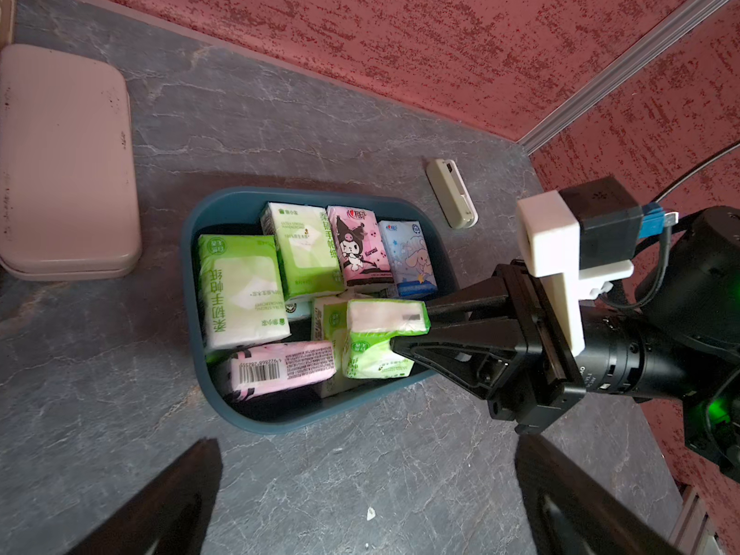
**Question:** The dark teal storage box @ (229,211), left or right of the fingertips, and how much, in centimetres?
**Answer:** left by 10.4 centimetres

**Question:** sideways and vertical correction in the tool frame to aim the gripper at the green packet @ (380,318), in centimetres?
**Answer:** right by 0.7 centimetres; down by 2.8 centimetres

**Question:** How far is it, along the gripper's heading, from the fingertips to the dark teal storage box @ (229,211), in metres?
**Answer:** about 0.166 metres

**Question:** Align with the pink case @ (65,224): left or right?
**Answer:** left

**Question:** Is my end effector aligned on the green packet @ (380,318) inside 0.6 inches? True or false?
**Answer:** false

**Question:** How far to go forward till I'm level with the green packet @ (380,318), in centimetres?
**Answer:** about 10.8 centimetres

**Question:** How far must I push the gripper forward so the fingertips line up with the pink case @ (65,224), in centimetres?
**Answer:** about 12.8 centimetres

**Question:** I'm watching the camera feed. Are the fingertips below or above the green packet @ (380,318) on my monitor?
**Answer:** below

